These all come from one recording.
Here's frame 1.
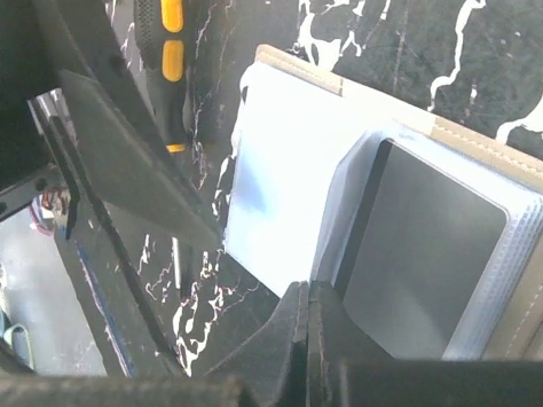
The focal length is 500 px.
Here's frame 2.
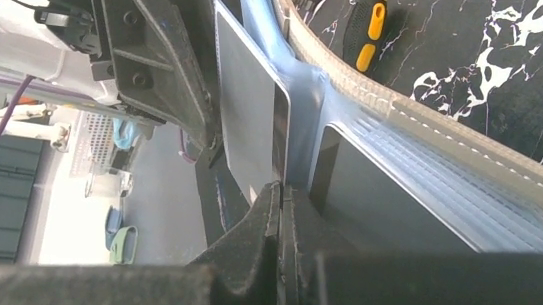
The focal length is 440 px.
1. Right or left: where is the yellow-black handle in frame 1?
left
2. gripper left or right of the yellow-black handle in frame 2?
left
